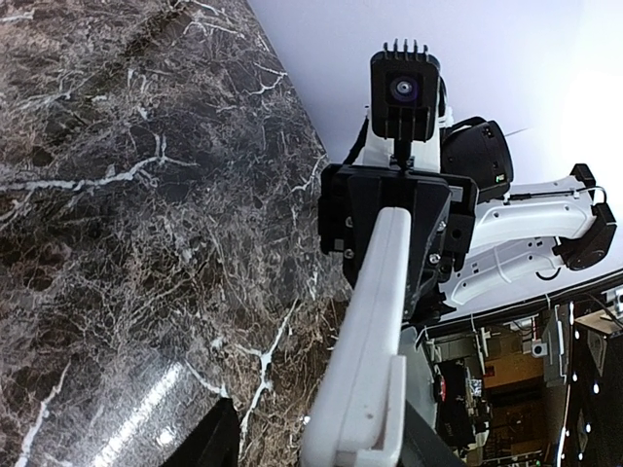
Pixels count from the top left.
Which of the two, the spot at <132, 367> or the spot at <319, 88>, is further from the camera? the spot at <319, 88>
When you look at this photo, can you tell me which of the two, the spot at <566, 75> or the spot at <490, 179>, is positioned farther away from the camera that took it? the spot at <566, 75>
From the camera, how far is the spot at <574, 118>? A rough figure will do. 49 centimeters
